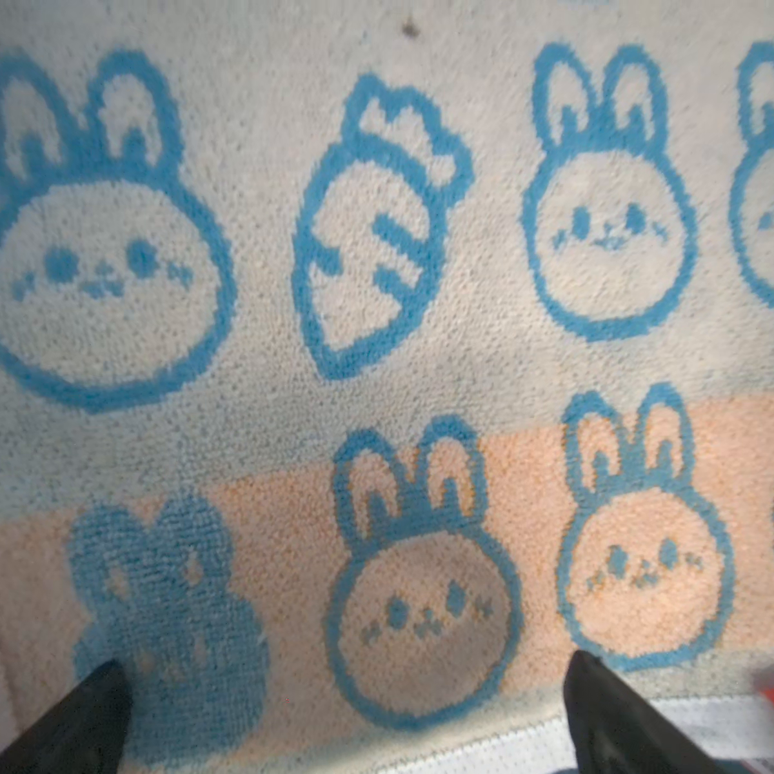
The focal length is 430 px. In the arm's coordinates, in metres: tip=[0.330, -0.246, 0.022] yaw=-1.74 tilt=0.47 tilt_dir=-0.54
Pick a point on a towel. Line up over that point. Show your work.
Towel: pixel (422, 345)
Where the gripper would land: (338, 640)
Error right in the picture ≈ 0.019 m
Error up in the picture ≈ 0.062 m
Picture right, in the arm's axes = (cos(yaw), sin(yaw)) = (cos(-1.74), sin(-1.74)) = (-0.168, -0.986)
Picture up, in the arm's axes = (-sin(yaw), cos(yaw)) = (0.986, -0.168)
Move = error right × picture right + error up × picture up = 0.019 × (-0.168, -0.986) + 0.062 × (0.986, -0.168) = (0.058, -0.029) m
Goal = tip + move = (0.330, -0.246) + (0.058, -0.029) = (0.388, -0.275) m
Distance to move = √(0.058² + (-0.029)²) = 0.065 m
Lined up to begin with (within 0.02 m)? 0.065 ≥ 0.02, so no
